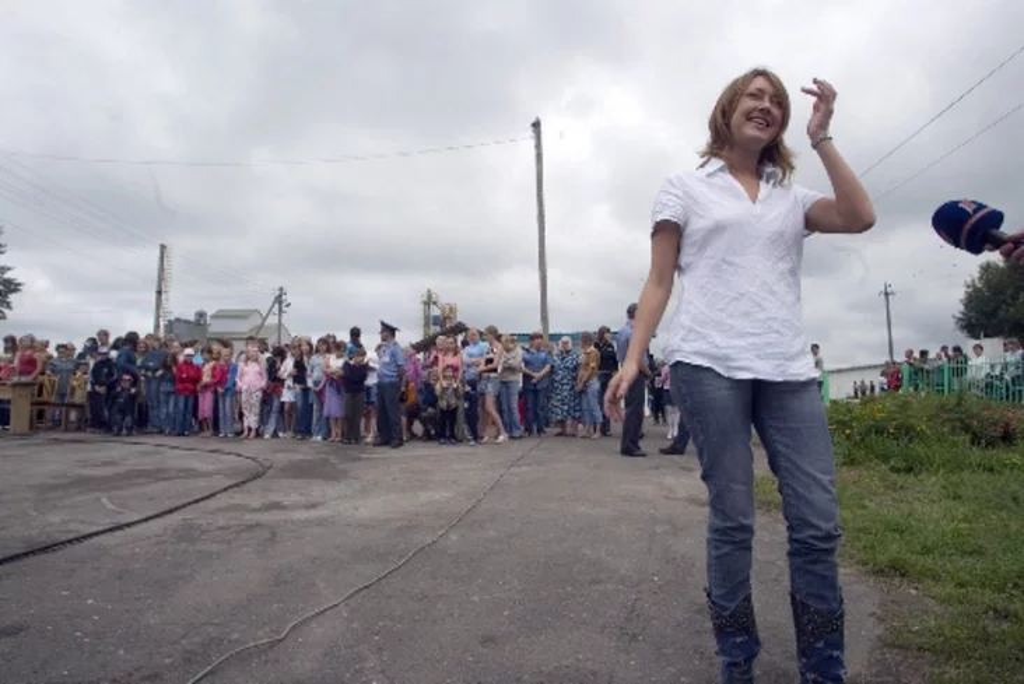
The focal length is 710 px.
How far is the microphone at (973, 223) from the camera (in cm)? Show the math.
Opposite edges: (931, 221), (1004, 221)
True size across the view ≈ 26.0 cm
Size in pixels = 1004 - 931 = 73 px
Depth = focal length × true size / size in pixels = 710 × 26.0 / 73 = 252.9 cm
